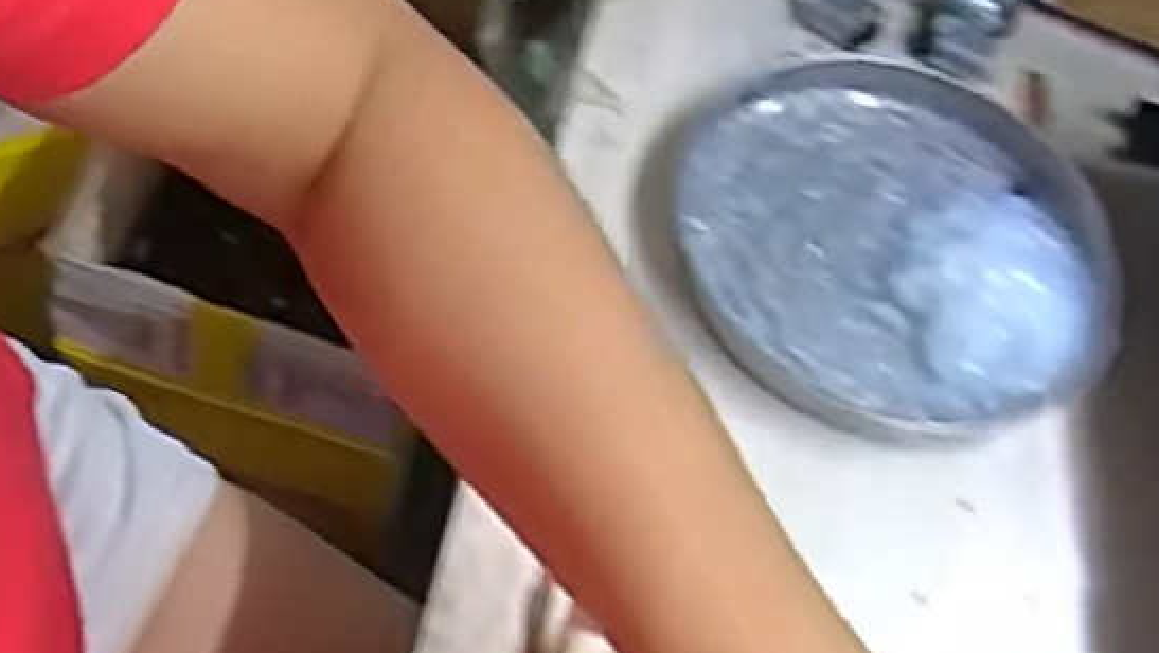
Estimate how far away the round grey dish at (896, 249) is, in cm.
44.7
